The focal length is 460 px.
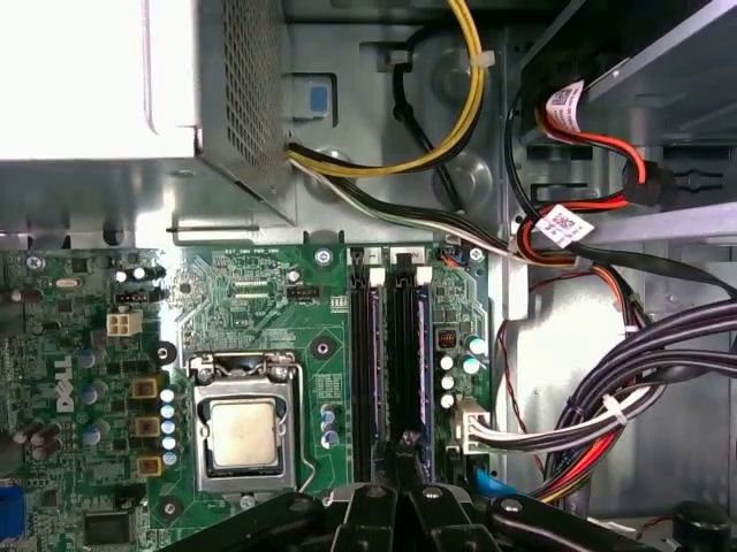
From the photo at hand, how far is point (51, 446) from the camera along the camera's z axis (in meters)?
0.21

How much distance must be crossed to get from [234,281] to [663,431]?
24.3 cm

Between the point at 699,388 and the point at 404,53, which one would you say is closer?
the point at 404,53

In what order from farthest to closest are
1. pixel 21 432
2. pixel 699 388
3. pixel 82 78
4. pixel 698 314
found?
pixel 699 388
pixel 21 432
pixel 698 314
pixel 82 78

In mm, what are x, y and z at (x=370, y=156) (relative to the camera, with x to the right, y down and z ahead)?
(2, -62, 227)

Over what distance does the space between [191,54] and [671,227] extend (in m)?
0.12

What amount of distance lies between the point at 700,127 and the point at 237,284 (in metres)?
0.22

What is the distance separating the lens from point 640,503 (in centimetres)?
24.8

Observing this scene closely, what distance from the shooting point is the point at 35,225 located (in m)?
0.19

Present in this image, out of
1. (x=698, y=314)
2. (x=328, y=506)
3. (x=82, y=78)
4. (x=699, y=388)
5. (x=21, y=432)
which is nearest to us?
(x=82, y=78)

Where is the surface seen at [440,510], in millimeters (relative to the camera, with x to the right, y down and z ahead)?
(15, 47, 93)

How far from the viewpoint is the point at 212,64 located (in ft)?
0.27

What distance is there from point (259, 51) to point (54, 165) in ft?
0.26

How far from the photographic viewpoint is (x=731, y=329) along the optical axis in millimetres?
150

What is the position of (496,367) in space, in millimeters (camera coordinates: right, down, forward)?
(66, 43, 232)

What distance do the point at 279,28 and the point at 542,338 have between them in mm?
191

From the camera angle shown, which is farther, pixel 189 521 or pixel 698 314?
pixel 189 521

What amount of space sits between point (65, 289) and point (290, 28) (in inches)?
6.50

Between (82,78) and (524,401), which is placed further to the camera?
(524,401)

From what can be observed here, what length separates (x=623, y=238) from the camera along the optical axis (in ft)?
0.44

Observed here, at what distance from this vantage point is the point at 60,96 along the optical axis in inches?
2.81

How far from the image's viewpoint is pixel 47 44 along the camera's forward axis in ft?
0.23

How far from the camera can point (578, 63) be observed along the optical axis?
6.20 inches
